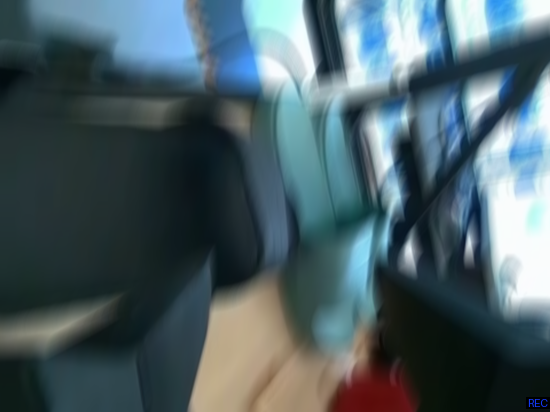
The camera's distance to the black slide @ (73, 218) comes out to 5.8 in.
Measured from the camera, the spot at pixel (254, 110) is 13.0 in away.
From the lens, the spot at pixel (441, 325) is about 2.9 in away.
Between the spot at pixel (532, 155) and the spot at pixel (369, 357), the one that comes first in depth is the spot at pixel (369, 357).
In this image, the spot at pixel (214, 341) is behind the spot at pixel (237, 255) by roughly 2.0 in.
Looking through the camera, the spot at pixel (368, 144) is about 22.2 in away.
